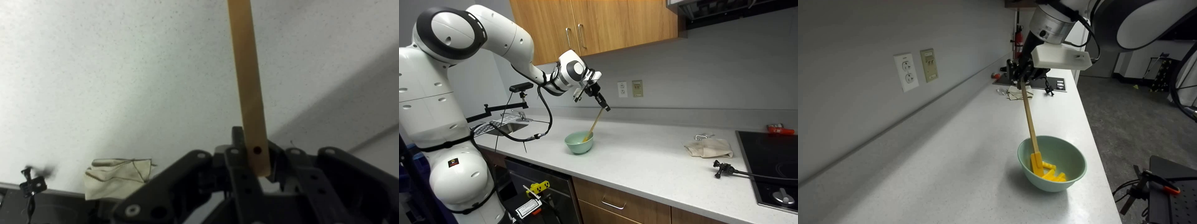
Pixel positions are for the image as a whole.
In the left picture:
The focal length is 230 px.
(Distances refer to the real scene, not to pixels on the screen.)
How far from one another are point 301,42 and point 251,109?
0.301 m

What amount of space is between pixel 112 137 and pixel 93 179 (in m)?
0.146

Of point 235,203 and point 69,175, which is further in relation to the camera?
point 69,175

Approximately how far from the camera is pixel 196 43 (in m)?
0.348

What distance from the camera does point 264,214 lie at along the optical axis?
75mm

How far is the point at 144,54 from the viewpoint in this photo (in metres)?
0.350

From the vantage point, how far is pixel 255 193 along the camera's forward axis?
0.286 ft

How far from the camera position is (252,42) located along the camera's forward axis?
113 millimetres

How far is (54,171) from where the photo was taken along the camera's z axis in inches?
21.35

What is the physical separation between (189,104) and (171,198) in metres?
0.349

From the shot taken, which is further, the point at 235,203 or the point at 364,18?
the point at 364,18

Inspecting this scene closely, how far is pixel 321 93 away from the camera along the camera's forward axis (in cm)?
45.2

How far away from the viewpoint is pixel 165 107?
43.8cm

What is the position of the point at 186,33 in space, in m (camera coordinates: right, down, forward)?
(-0.020, -0.116, 0.334)

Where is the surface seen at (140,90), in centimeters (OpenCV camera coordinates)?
(-10.5, -3.9, 40.0)

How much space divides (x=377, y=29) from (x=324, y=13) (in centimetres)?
10.7

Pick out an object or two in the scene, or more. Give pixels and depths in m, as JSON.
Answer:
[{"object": "handle", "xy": [247, 71], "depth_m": 0.117}]
